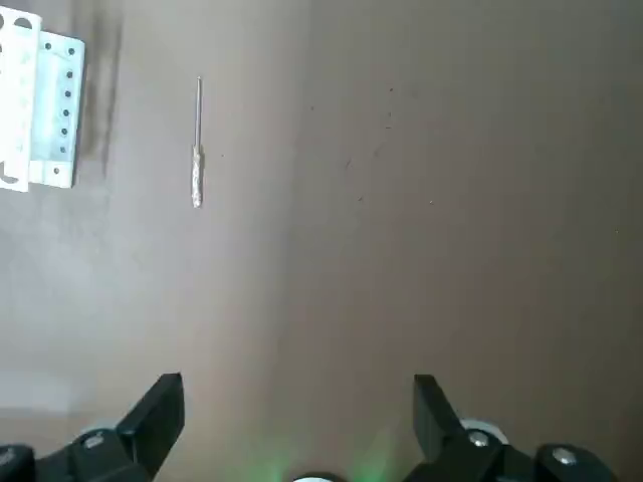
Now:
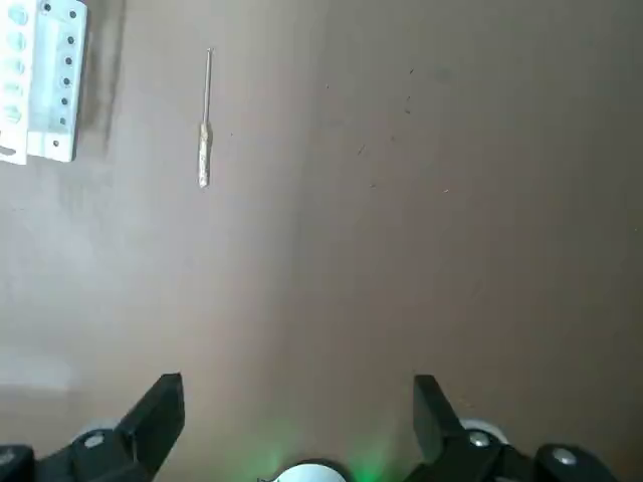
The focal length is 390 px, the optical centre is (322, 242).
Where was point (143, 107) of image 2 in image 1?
[138, 134]
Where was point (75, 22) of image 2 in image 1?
[74, 58]
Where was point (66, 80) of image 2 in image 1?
[66, 112]
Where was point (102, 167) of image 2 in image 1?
[101, 191]
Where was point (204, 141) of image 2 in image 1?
[196, 162]
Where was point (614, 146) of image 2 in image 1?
[588, 150]
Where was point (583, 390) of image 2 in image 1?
[578, 391]
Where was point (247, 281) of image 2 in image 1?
[242, 296]
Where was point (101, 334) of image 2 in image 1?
[102, 354]
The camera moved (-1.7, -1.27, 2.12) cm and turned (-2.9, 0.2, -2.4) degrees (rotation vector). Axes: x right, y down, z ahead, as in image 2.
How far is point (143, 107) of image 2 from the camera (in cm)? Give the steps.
Match in image 1: (138, 134)
Lens distortion: small
Corrected for the turn = (138, 134) rotated by (2.9, -0.2, 2.4) degrees = (139, 104)
Shift in x = 139 - 143 = -4 px, too small to triangulate
Estimated depth ~ 56.5 cm
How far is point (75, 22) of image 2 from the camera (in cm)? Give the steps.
Match in image 1: (74, 58)
Lens distortion: small
Corrected for the turn = (74, 58) rotated by (2.9, -0.2, 2.4) degrees = (74, 22)
Shift in x = 74 - 75 = -1 px, too small to triangulate
Estimated depth ~ 52.2 cm
